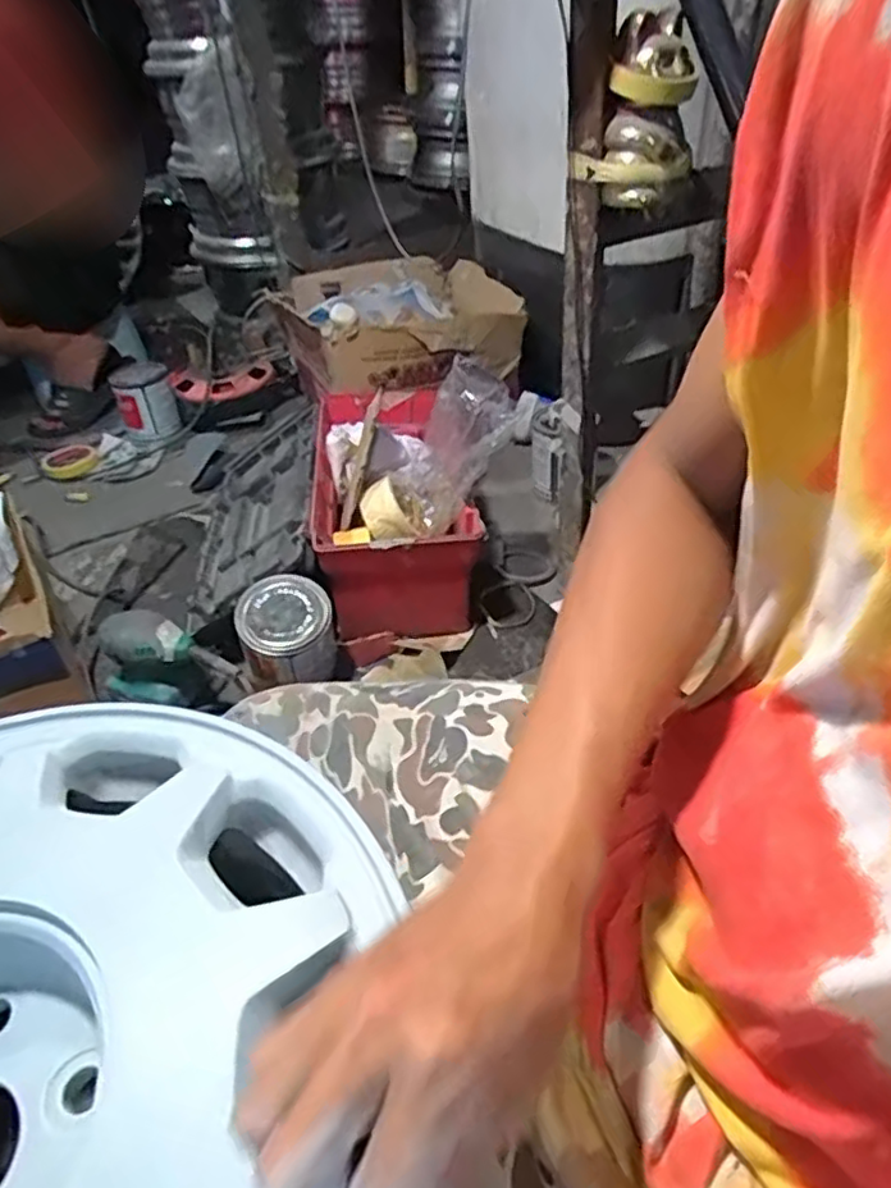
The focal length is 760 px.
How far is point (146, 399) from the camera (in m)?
1.437
